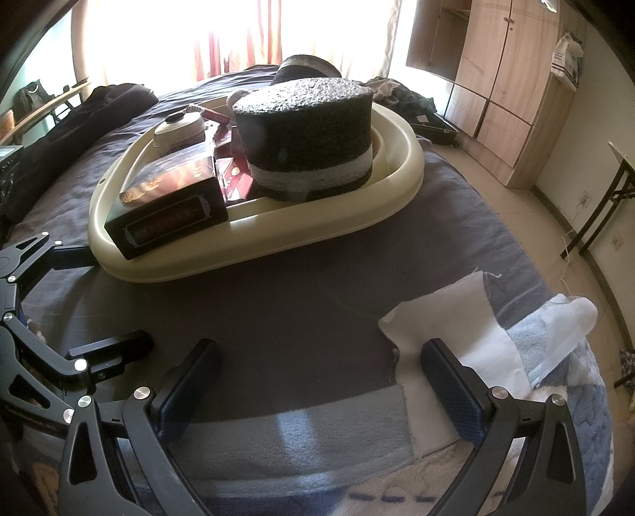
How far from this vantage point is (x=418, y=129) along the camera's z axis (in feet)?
4.207

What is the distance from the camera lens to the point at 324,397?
0.305ft

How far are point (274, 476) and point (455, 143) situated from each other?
1.874 m

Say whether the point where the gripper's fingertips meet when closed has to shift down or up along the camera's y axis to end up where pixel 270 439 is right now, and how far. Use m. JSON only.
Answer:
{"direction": "down", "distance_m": 0.030}

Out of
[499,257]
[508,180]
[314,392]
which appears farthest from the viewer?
[508,180]

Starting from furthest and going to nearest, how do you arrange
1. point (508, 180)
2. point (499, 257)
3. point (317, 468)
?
1. point (508, 180)
2. point (499, 257)
3. point (317, 468)

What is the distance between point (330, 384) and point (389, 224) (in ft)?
0.330

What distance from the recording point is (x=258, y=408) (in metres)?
0.089

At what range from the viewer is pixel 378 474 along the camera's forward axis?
0.067 metres

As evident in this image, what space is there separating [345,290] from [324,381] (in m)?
0.046

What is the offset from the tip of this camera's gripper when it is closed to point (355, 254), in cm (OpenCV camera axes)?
(1.7, -4.4, 0.8)

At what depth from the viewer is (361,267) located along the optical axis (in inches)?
5.18

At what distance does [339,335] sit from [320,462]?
2.28 inches

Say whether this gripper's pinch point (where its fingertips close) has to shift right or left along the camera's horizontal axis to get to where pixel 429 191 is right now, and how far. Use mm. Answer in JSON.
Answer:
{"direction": "right", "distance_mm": 80}

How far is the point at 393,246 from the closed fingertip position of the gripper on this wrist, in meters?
0.064

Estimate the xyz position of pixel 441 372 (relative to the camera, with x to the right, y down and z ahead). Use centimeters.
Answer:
(4.8, 4.3, 8.6)

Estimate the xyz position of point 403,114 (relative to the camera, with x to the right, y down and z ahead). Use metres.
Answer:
(0.518, -0.993, 1.306)

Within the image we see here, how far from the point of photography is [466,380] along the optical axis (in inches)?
2.86

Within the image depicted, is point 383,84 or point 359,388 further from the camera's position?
point 383,84

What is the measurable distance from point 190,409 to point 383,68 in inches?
84.29

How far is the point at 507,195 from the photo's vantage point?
1.114 meters

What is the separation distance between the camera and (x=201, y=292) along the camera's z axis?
12.3cm

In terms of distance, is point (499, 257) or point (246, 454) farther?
point (499, 257)

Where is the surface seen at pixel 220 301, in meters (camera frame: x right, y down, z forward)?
(-0.054, 0.017, 0.120)

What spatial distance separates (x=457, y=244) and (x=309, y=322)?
0.103 meters

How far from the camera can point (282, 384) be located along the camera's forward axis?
96mm

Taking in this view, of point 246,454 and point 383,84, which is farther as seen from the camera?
point 383,84
